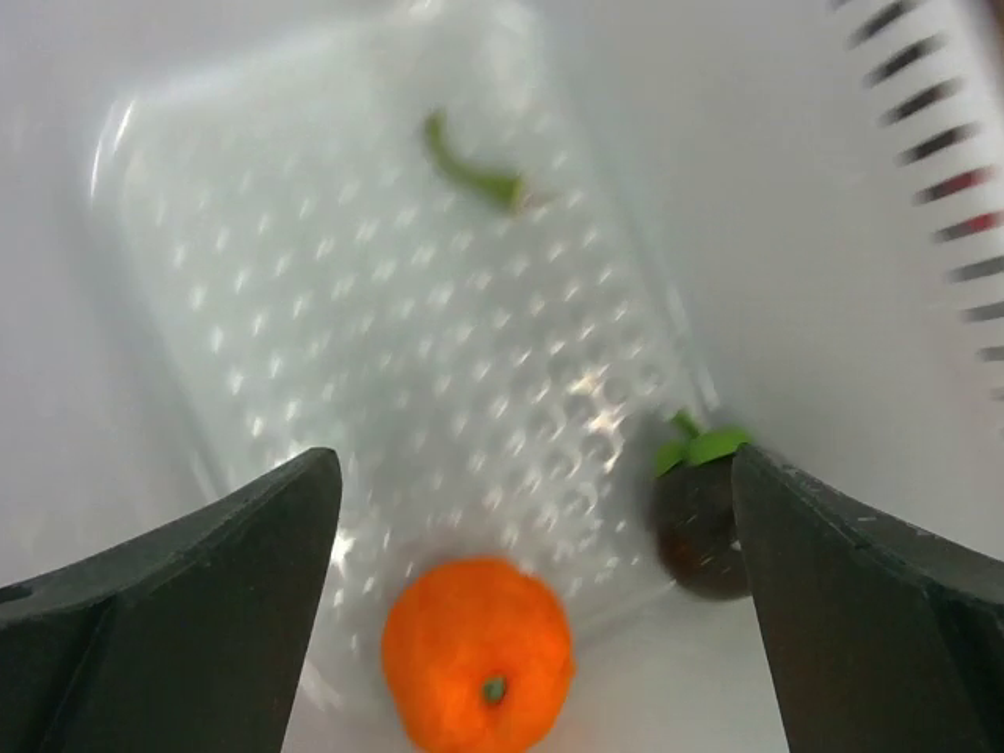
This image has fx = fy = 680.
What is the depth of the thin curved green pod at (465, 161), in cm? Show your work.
True size ≈ 5.4 cm
Endpoints: (423, 128), (523, 207)
Apparent size = √((523 − 423)² + (207 − 128)²) = 127 px
Depth = focal length × true size / apparent size = 680 × 5.4 / 127 = 28.9 cm
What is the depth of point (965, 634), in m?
0.068
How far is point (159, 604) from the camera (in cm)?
7.9
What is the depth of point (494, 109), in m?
0.296
